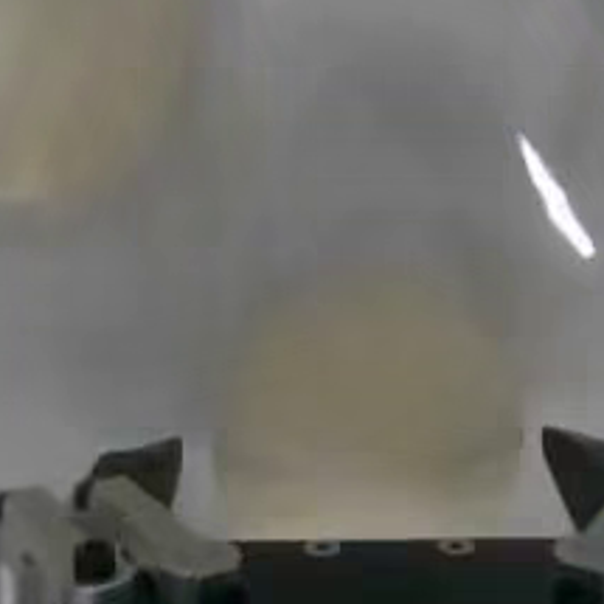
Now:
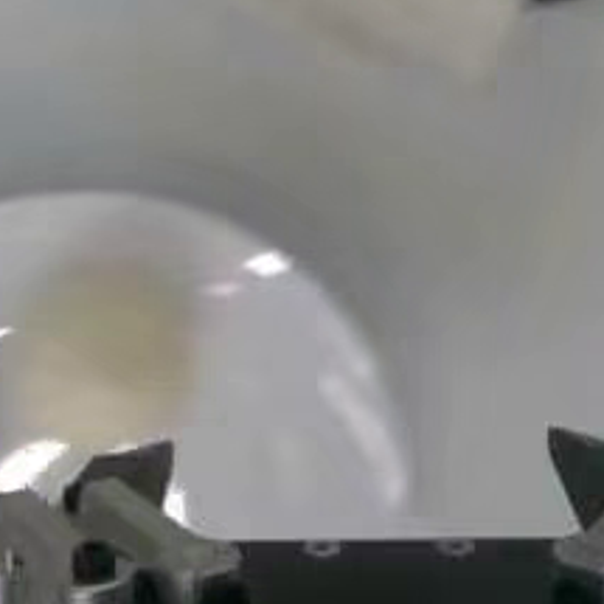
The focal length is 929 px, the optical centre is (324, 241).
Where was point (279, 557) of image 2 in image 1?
on the gripper
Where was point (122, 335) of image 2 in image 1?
out of view
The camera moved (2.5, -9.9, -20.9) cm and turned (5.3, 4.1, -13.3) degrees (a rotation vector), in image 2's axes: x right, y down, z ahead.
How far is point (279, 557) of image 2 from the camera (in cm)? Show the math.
Match in image 1: it moves with the camera, so can't triangulate
Depth by eye ≈ 16.1 cm
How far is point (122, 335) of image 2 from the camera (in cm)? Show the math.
Match in image 1: out of view, so can't triangulate
Depth by eye ≈ 42.3 cm
